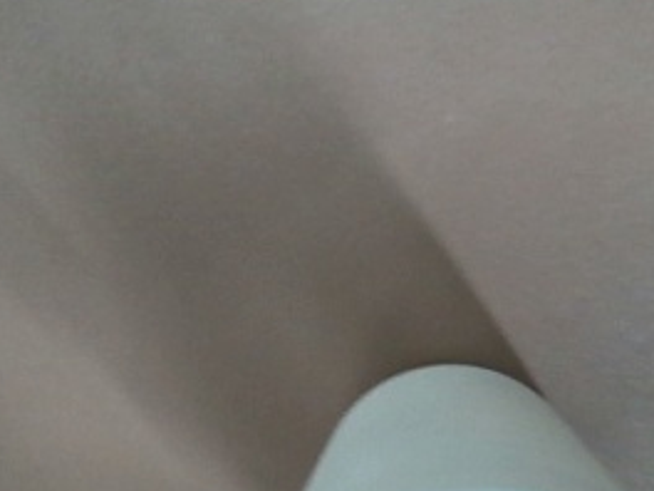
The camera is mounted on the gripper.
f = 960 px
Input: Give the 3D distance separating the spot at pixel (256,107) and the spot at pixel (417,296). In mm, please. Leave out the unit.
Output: 53
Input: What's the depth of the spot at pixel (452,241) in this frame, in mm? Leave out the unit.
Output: 207
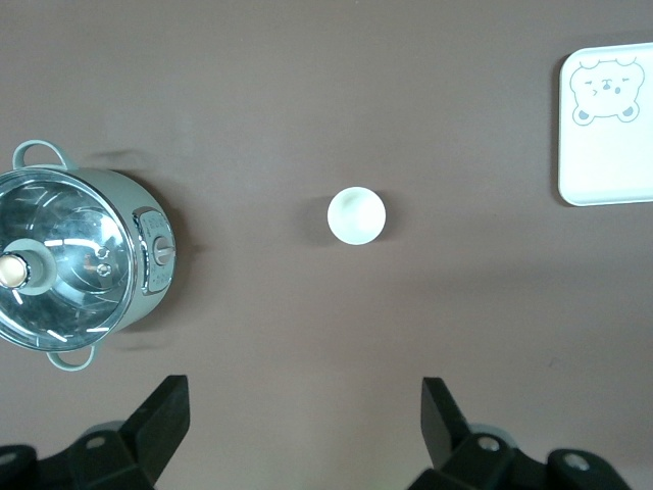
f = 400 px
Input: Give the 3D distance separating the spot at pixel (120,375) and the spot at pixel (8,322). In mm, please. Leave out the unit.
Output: 197
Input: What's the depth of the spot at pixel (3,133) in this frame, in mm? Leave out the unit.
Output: 621
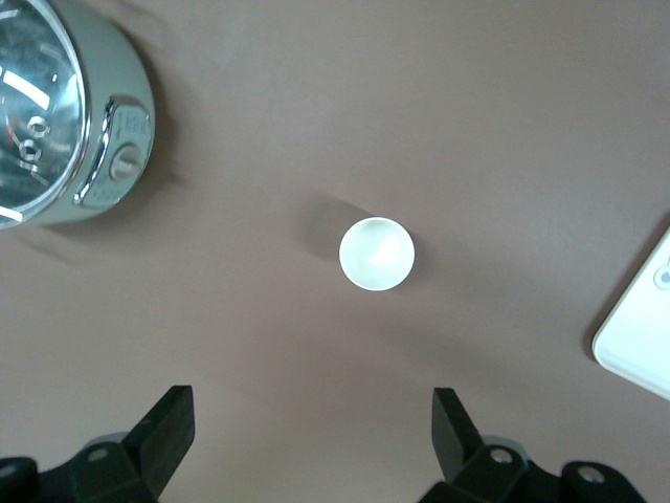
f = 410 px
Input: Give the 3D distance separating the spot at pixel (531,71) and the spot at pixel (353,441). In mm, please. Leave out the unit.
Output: 516
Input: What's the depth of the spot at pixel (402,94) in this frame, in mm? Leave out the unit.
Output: 466
